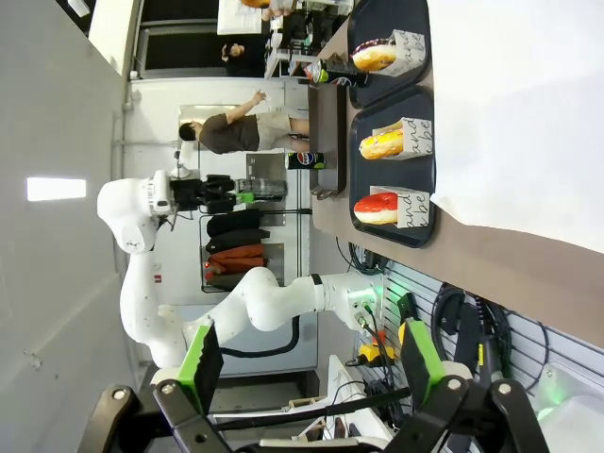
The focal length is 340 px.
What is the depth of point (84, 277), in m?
2.727
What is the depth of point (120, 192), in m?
0.661
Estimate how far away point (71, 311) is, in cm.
243.6
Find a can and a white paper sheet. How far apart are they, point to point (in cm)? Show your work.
Can: at (296, 160), depth ≈ 97.8 cm
White paper sheet: at (519, 63), depth ≈ 27.8 cm
Offset across the image ≈ 24.8 cm
Depth offset = 97.8 - 27.8 = 70.0 cm
Straight-line distance = sqrt(offset across the image^2 + depth offset^2) = sqrt(24.8^2 + 70.0^2) = 74.3 cm
